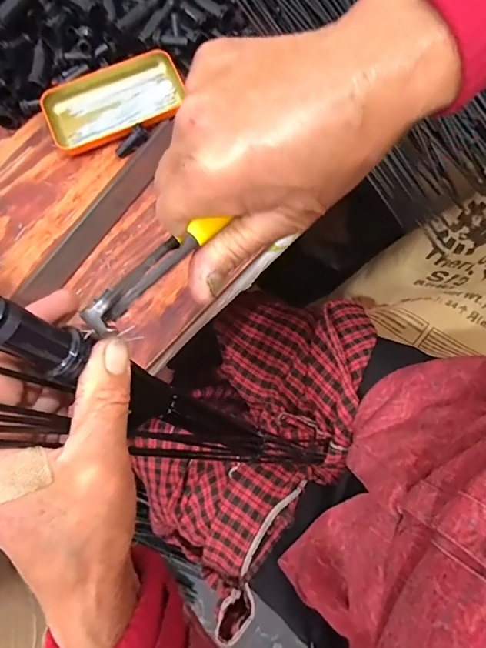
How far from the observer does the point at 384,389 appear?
0.54 metres

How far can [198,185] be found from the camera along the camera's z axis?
0.17 m

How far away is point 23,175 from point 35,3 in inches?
7.08

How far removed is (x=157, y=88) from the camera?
18.45 inches

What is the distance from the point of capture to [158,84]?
18.47 inches

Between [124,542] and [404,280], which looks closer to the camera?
[124,542]

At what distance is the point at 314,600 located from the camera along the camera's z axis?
1.379ft

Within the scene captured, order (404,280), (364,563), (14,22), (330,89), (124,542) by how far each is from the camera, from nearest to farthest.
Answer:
(330,89), (124,542), (364,563), (14,22), (404,280)

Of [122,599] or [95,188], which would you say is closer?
[122,599]

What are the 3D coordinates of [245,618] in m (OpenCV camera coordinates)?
(0.003, 0.369, 0.541)

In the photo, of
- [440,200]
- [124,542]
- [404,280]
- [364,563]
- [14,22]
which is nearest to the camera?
[124,542]

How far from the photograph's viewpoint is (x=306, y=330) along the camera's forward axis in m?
0.60

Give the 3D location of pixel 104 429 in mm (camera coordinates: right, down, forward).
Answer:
(-58, 44, 180)

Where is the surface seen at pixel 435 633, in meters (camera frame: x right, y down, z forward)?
(0.087, 0.140, 0.195)

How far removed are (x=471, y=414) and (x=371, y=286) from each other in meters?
0.42

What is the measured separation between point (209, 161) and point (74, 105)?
39.0 centimetres

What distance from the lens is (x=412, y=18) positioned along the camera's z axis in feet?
0.54

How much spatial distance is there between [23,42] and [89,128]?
108mm

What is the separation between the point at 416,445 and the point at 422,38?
341mm

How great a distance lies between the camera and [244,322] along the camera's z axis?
2.099ft

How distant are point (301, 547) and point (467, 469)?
0.897 ft

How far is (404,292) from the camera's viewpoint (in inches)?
30.89

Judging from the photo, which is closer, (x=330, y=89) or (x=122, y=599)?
(x=330, y=89)
